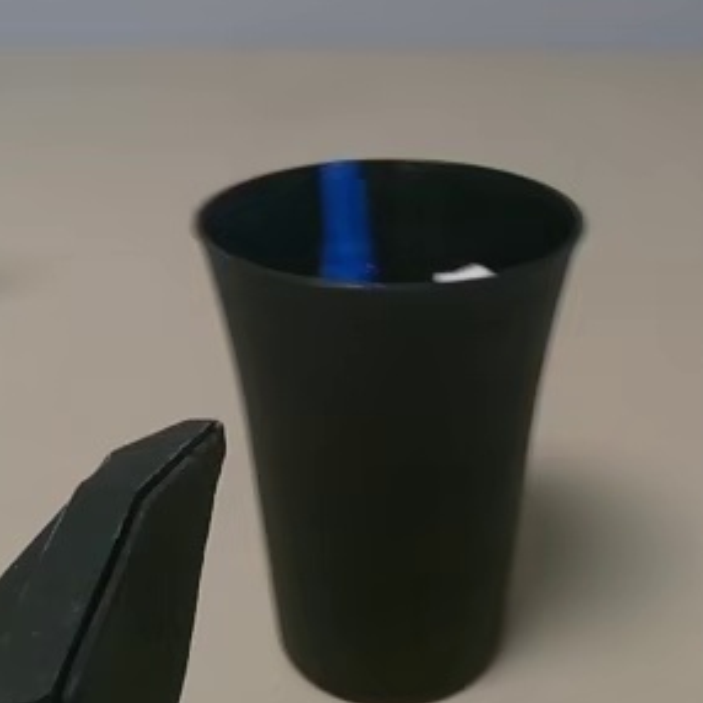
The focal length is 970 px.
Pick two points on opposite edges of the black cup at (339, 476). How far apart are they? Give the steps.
Actual span ~ 12.8 cm
Endpoints: (301, 672), (401, 161)
Apparent span = sqrt((401 - 301)**2 + (672 - 161)**2) = 521 px
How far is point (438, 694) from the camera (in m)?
0.234
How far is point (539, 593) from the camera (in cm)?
27.1
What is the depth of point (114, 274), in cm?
48.1
